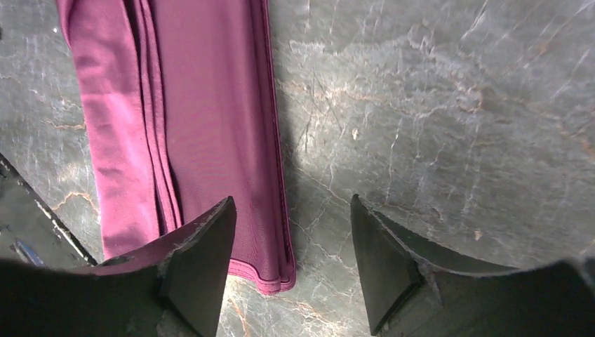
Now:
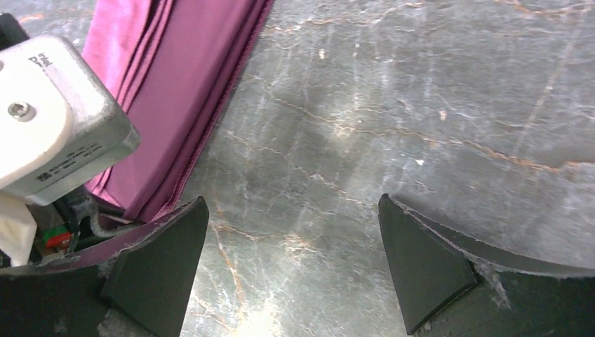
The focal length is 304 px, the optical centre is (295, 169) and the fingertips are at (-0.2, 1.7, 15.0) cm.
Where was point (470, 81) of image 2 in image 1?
[514, 210]
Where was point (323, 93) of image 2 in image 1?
[352, 177]
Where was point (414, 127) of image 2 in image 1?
[445, 239]
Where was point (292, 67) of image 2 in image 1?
[320, 139]
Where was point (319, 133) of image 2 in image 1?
[343, 216]
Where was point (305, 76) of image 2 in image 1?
[333, 153]
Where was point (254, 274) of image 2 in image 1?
[263, 327]
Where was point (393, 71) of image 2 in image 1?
[433, 177]
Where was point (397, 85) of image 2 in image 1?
[435, 192]
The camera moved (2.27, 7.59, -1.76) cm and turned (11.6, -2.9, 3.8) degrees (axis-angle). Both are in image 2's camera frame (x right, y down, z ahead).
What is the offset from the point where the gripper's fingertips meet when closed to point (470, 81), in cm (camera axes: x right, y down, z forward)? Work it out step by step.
Match in image 1: (514, 210)
Lens distortion: small
With the camera's turn undone = (514, 210) rotated by (-11.6, 2.9, -3.8) degrees = (554, 262)
Disparity in y = 262 − 81 = 181 px
Pixels from centre = 262 − 169 = 93 px
Depth = (focal length × move down − pixels from centre × move ahead) / disparity = (304 × 7.59 − 93 × (-1.76)) / 181 = (2307.36 − (-163.68)) / 181 = 2471.04 / 181 = 13.7 cm
Right of the camera = (x − centre x) × depth / focal length = (470 − 295) × 13.7 / 304 = 7.9 cm
Down from the camera = (y − centre y) × depth / focal length = (81 − 169) × 13.7 / 304 = -4.0 cm
Offset = (right, down, depth) − fingertips = (7.9, -4.0, 13.7) − (-0.2, 1.7, 15.0) = (8.1, -5.7, -1.3) cm
Would closing now pinch that exact spot? no
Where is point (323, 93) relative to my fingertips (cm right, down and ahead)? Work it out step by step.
Match in image 1: (352, 177)
Lens distortion: small
With the camera's turn undone = (352, 177) rotated by (-11.6, 2.9, -3.8) degrees = (372, 236)
Disparity in y = 236 − 93 = 143 px
Pixels from centre = 236 − 169 = 67 px
Depth = (focal length × move down − pixels from centre × move ahead) / disparity = (304 × 7.59 − 67 × (-1.76)) / 143 = (2307.36 − (-117.92)) / 143 = 2425.28 / 143 = 17.0 cm
Right of the camera = (x − centre x) × depth / focal length = (323 − 295) × 17.0 / 304 = 1.6 cm
Down from the camera = (y − centre y) × depth / focal length = (93 − 169) × 17.0 / 304 = -4.2 cm
Offset = (right, down, depth) − fingertips = (1.6, -4.2, 17.0) − (-0.2, 1.7, 15.0) = (1.8, -5.9, 2.0) cm
Would closing now pinch that exact spot? no
